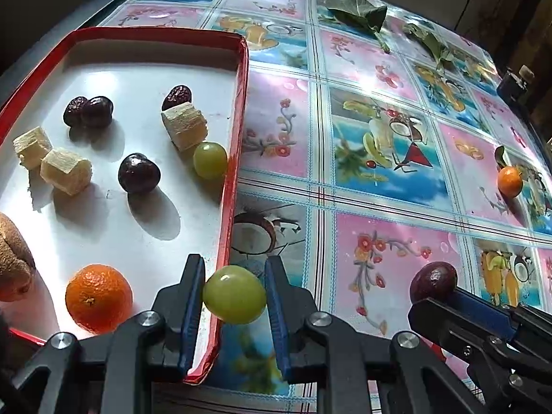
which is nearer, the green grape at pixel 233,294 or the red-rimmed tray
The green grape
